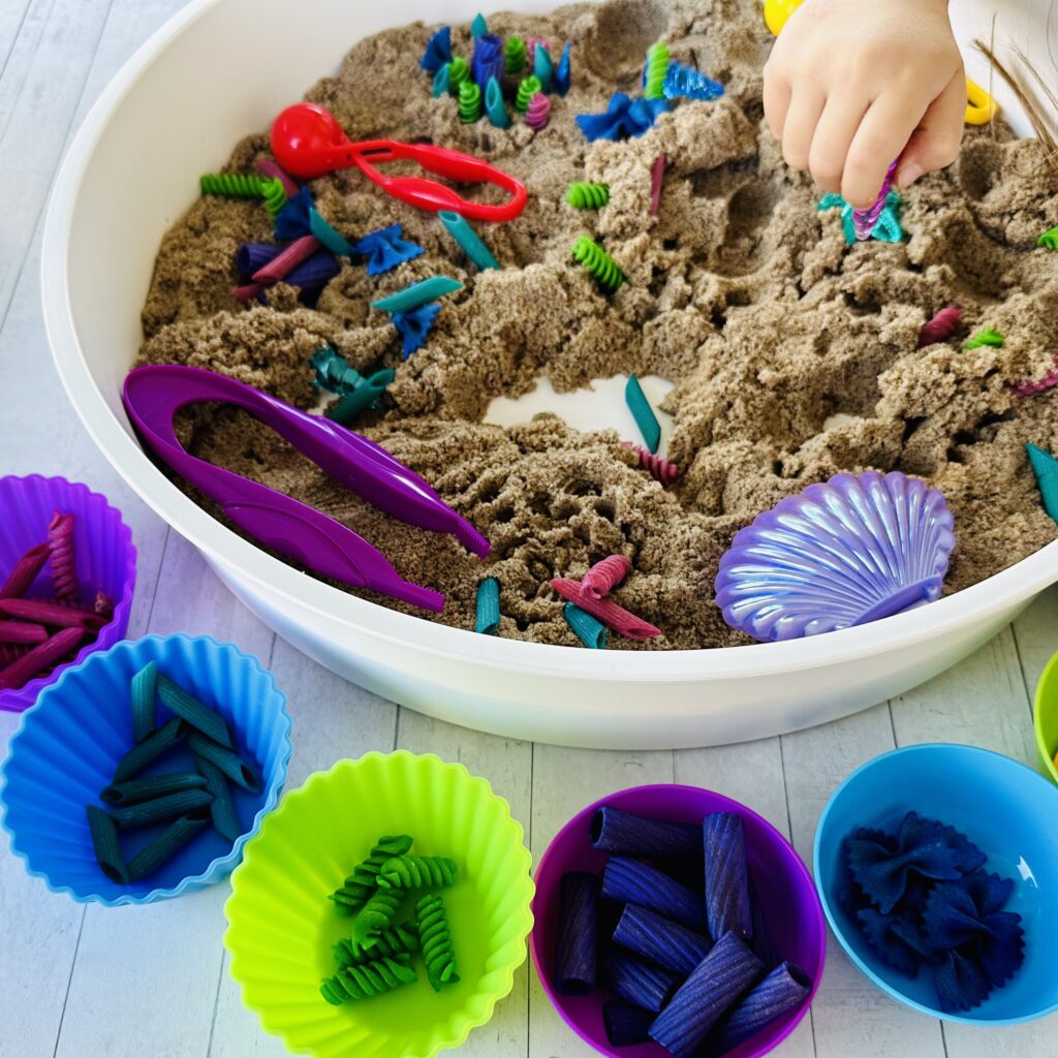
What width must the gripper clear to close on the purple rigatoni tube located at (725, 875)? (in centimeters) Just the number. 1.4
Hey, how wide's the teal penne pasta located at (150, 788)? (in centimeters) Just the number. 0.8
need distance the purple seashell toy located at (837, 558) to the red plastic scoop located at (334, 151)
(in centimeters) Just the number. 29.9
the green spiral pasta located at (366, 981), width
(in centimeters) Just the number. 1.1
